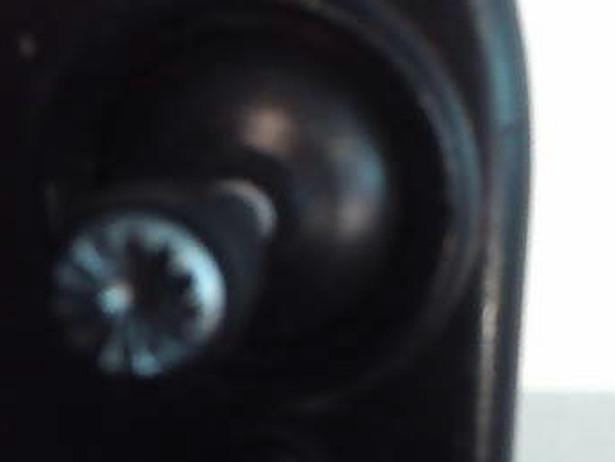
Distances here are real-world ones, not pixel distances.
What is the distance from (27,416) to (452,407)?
36 mm

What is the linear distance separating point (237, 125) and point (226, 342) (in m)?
0.02

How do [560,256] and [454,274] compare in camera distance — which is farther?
[560,256]

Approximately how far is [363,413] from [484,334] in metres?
0.01

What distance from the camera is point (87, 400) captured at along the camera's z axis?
0.07m

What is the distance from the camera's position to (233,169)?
62 mm

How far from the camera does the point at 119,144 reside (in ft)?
0.21

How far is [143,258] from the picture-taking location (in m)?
0.06

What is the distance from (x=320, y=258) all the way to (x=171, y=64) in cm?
1.9

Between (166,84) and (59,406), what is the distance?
2.8 cm

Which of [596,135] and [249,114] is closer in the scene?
[249,114]

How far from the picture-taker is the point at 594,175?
3.62 inches

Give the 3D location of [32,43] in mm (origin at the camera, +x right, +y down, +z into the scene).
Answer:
(-21, -14, 65)

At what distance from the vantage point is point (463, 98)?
6.2 centimetres

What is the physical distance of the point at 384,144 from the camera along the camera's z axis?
0.06 metres

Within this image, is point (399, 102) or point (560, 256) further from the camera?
point (560, 256)

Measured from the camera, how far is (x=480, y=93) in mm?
63

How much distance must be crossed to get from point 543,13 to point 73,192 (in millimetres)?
53

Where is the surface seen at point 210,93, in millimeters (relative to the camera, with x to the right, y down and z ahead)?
(-7, -11, 64)

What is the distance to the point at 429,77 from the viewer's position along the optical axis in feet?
0.20

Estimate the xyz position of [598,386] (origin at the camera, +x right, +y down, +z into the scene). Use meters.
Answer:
(0.037, 0.020, 0.100)
